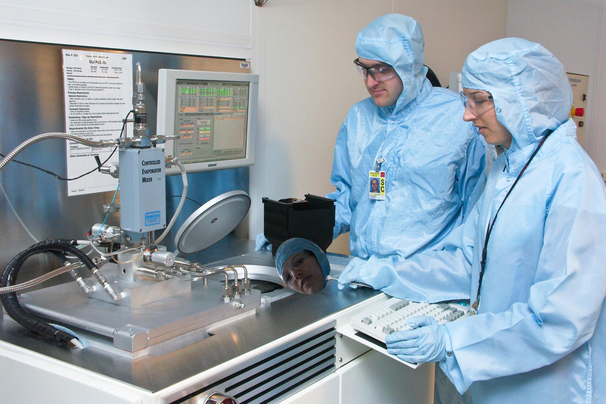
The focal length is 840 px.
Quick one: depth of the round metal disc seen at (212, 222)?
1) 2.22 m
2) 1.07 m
1
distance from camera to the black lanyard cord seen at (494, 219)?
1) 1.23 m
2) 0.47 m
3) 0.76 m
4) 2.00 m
4
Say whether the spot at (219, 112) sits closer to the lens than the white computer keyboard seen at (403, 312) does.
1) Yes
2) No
2
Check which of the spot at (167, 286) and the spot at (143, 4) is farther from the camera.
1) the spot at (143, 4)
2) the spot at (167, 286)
1
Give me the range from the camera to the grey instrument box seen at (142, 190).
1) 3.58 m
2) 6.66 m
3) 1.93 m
3
